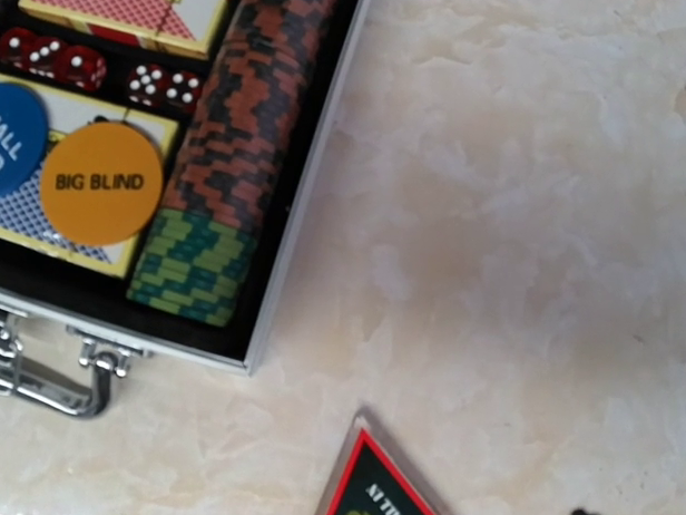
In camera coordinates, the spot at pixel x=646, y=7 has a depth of 278 mm.
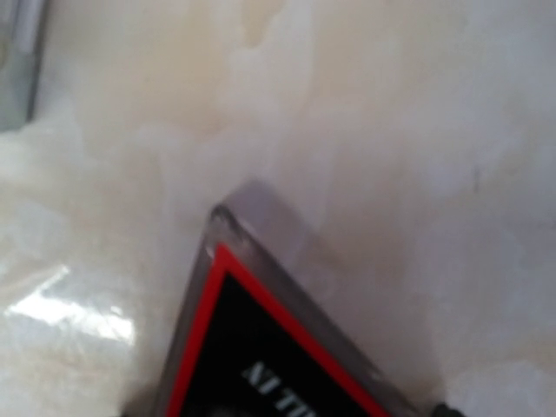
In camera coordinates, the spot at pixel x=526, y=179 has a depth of 82 mm.
